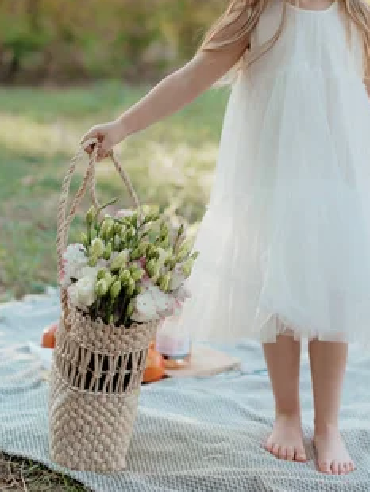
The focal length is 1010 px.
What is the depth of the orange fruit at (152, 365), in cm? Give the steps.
Endpoints: (153, 342), (144, 384)
True span ≈ 13.2 cm
Span in pixels = √((153 − 144)² + (384 − 342)²) = 43 px
Distance from the camera = focal length × true span ÷ span in pixels = 1010 × 13.2 ÷ 43 = 310.0 cm
